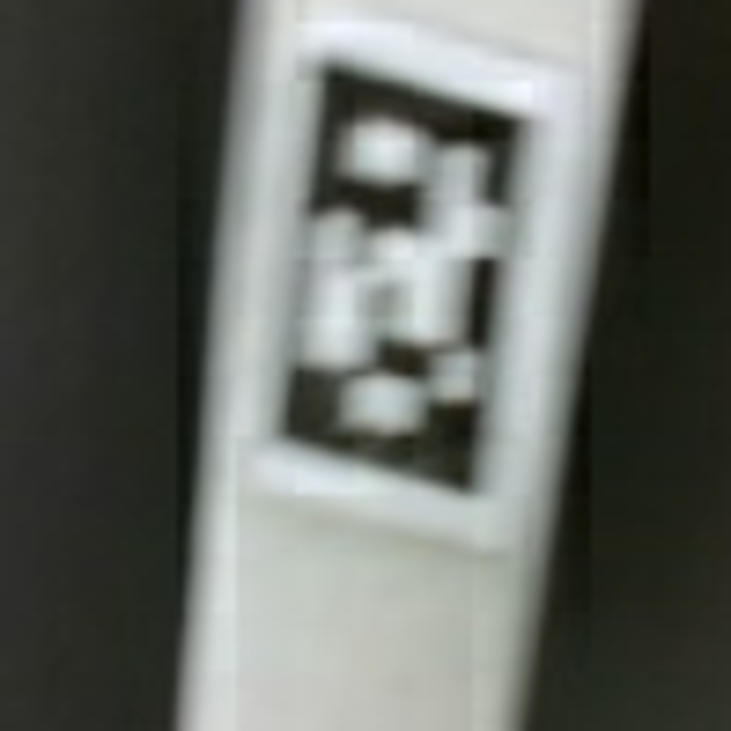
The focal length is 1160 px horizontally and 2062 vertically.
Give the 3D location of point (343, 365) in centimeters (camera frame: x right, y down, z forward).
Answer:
(-0.2, 0.0, 10.4)

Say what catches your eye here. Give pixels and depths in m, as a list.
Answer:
- leg (431, 239): 0.103 m

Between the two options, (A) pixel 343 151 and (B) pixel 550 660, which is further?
(B) pixel 550 660

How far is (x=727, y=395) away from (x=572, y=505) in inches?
0.75

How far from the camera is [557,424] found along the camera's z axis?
0.448 ft

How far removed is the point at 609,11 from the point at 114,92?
0.191 feet

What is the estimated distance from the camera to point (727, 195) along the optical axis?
13.2cm

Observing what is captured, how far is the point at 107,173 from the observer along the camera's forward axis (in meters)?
0.13

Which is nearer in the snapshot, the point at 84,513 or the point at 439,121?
the point at 439,121

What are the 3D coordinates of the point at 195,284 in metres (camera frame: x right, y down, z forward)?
(-0.020, -0.005, 0.135)

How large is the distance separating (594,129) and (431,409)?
20 mm

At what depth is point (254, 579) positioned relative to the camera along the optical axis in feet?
0.35

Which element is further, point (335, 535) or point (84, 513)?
point (84, 513)

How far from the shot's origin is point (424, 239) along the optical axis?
0.10 meters

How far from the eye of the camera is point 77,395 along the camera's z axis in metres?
0.14

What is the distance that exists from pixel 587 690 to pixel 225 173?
5.6cm

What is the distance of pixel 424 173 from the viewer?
0.334 feet

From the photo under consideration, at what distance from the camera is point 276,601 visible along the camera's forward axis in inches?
4.24
